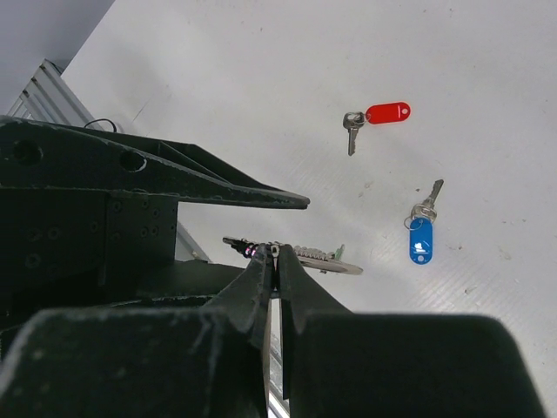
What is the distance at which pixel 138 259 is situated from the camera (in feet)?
0.567

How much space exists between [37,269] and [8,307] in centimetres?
1.5

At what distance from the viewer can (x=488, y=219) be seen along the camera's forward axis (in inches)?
13.25

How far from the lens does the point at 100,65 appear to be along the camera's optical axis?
573mm

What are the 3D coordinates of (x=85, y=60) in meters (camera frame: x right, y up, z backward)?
(-0.341, 0.265, -0.589)

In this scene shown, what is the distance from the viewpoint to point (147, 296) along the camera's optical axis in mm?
141

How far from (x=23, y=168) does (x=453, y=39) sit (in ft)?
1.384

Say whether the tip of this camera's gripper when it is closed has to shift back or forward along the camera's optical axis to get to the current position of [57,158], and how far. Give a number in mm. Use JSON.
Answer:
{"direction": "back", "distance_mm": 37}

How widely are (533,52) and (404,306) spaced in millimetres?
291

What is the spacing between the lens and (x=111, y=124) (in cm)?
53.9

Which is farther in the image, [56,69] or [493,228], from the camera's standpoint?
[56,69]

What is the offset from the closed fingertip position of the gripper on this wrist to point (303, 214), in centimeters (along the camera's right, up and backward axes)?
(3.0, 1.4, -25.7)

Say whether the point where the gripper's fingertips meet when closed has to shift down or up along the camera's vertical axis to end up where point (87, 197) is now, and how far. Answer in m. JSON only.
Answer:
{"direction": "up", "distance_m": 0.024}

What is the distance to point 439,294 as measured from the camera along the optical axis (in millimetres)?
343

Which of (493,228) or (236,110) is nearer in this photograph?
(493,228)

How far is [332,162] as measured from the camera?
403 millimetres

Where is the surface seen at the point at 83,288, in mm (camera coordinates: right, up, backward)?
(-82, -32, -141)

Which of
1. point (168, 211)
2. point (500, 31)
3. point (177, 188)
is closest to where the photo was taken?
point (177, 188)

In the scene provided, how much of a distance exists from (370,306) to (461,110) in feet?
0.762

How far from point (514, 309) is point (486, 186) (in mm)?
121

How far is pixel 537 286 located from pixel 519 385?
1.194ft

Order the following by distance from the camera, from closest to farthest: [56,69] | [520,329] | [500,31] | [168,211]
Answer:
[168,211]
[520,329]
[500,31]
[56,69]

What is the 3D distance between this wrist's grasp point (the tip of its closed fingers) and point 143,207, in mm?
75

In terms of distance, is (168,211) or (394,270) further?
(394,270)

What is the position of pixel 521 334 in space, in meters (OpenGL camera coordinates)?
(0.227, -0.116, -0.314)

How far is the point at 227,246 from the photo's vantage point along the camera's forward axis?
43.7 cm

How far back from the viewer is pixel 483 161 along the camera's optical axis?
13.60 inches
